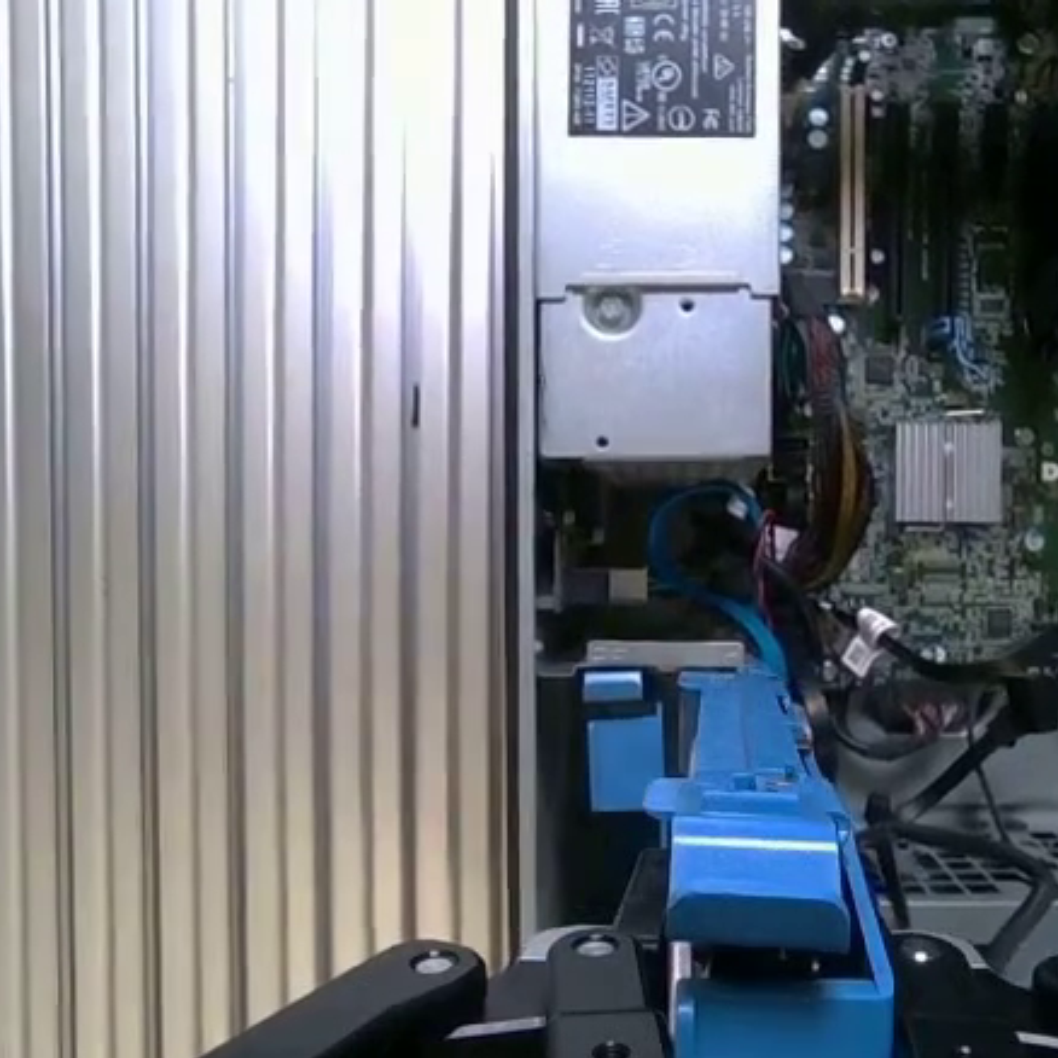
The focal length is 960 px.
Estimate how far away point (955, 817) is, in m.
0.413
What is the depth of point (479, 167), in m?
0.422
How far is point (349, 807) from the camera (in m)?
0.427
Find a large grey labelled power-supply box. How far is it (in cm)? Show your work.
Location: (658, 90)
Edge pixels: (537, 239), (779, 239)
Apparent size = 779 − 537 = 242 px
Physical size ≈ 6.4 cm
Depth = focal length × physical size ÷ apparent size = 960 × 6.4 ÷ 242 = 25.4 cm
